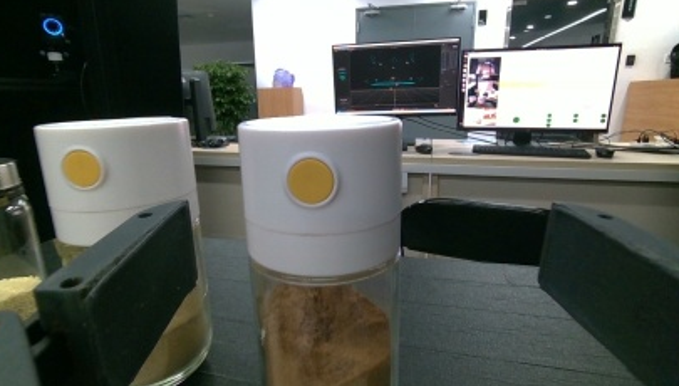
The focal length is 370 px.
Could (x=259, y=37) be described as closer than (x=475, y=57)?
No

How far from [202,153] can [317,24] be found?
3.363 m

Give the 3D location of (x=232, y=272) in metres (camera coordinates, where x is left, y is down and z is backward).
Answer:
(0.087, 0.065, -0.294)

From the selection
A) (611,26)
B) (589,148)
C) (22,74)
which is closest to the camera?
(22,74)

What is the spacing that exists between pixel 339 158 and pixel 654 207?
1.632 metres

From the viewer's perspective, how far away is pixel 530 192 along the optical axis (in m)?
1.399

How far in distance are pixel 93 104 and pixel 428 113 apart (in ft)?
4.683

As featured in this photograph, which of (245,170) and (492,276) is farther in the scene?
(492,276)

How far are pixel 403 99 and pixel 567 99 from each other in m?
0.687

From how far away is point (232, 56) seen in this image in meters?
4.851

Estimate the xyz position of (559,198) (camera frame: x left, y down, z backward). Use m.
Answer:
(-0.826, 0.022, -1.378)

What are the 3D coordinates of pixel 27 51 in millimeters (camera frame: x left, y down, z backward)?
(1080, -491, -1225)

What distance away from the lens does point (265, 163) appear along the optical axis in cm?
11.2

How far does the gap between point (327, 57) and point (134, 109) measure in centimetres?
347.3

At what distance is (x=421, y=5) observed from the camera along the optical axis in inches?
161.12

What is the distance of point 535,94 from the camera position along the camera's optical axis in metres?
1.541

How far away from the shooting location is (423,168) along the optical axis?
4.805 feet

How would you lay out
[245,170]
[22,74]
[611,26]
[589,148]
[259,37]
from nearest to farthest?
1. [245,170]
2. [22,74]
3. [589,148]
4. [611,26]
5. [259,37]

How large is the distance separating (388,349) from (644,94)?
452.6 cm

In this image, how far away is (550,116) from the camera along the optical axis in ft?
5.063

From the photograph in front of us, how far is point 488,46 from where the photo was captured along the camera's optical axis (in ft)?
13.273

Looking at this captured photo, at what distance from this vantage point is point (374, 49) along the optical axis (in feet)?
5.668

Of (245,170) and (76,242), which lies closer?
(245,170)
